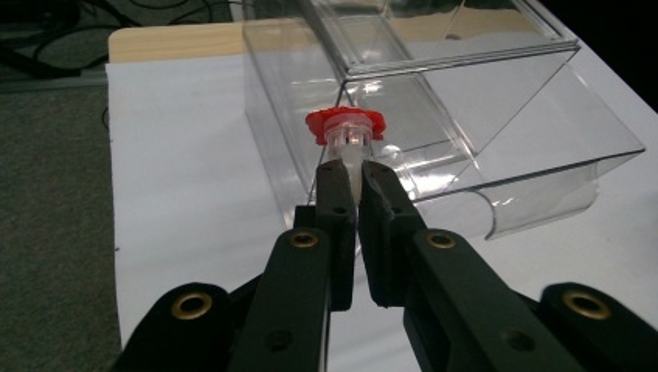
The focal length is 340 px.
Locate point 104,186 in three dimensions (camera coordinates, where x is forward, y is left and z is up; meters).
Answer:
(0.997, 0.669, -0.001)

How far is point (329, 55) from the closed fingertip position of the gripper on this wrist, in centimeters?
7.9

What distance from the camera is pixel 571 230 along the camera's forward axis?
15.79 inches

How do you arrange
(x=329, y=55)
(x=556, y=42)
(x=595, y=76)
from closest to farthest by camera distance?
(x=329, y=55) → (x=556, y=42) → (x=595, y=76)

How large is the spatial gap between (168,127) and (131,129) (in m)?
0.04

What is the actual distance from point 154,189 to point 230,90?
0.16m

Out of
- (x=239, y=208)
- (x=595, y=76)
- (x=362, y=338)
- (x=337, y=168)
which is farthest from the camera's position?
(x=595, y=76)

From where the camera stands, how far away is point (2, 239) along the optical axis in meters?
0.88

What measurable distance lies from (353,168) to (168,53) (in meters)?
0.42

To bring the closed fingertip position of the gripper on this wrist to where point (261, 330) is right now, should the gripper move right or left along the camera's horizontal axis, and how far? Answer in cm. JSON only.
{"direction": "left", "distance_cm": 2.0}

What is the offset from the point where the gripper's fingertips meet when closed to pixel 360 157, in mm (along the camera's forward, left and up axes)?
(3, -1, 12)

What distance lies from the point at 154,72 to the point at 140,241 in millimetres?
222

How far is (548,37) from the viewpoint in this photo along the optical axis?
0.642 feet

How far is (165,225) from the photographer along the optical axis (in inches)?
12.53

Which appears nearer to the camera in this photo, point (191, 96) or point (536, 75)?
point (536, 75)

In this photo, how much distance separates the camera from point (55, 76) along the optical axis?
1150 mm

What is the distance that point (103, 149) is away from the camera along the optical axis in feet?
3.47

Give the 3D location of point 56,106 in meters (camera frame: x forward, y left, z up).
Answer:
(1.108, 0.904, 0.266)

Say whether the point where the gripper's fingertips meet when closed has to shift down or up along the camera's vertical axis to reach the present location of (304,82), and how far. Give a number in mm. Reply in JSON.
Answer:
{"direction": "up", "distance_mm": 65}

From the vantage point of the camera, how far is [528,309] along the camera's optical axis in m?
0.06

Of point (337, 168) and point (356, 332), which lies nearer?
point (337, 168)

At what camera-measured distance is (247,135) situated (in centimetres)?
38.8

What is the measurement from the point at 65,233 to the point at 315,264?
3.649 feet

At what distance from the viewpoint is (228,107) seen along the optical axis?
0.40 metres

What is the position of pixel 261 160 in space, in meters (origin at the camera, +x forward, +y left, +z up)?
(0.374, 0.075, 0.029)

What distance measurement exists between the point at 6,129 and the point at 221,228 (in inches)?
45.83

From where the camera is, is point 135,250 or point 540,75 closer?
point 540,75
